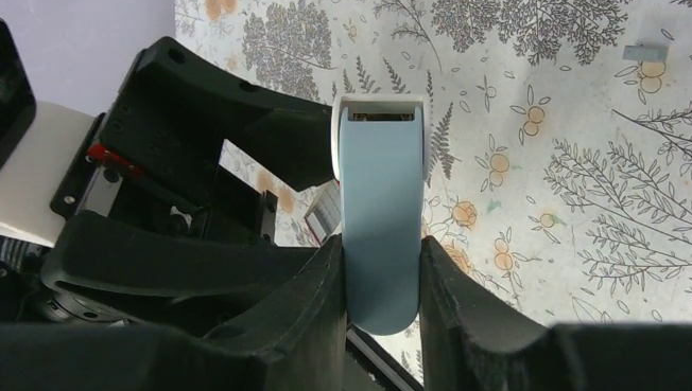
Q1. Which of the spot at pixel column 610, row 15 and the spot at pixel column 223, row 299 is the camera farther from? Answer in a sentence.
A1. Of the pair the spot at pixel column 610, row 15 and the spot at pixel column 223, row 299, the one farther out is the spot at pixel column 610, row 15.

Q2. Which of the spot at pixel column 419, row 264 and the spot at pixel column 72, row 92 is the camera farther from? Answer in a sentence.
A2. Of the pair the spot at pixel column 419, row 264 and the spot at pixel column 72, row 92, the one farther out is the spot at pixel column 72, row 92.

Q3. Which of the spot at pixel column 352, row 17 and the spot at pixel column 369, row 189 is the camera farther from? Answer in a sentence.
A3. Of the pair the spot at pixel column 352, row 17 and the spot at pixel column 369, row 189, the one farther out is the spot at pixel column 352, row 17.

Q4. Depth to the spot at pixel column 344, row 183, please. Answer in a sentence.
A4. From the lens, the spot at pixel column 344, row 183 is about 12.3 cm away.

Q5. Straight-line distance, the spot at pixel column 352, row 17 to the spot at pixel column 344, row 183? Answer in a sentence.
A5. The distance of the spot at pixel column 352, row 17 from the spot at pixel column 344, row 183 is about 25.5 cm.

